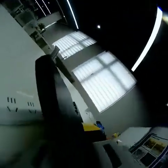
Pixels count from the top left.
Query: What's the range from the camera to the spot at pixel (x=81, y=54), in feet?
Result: About 9.5 feet from the camera.
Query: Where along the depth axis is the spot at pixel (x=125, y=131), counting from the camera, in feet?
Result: Roughly 4.2 feet.
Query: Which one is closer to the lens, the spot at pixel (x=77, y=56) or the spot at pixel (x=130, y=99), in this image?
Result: The spot at pixel (x=130, y=99) is nearer the lens.
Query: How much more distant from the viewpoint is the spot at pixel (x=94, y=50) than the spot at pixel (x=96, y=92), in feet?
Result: Around 1.9 feet, I think.
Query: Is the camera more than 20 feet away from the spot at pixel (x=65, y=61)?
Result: no
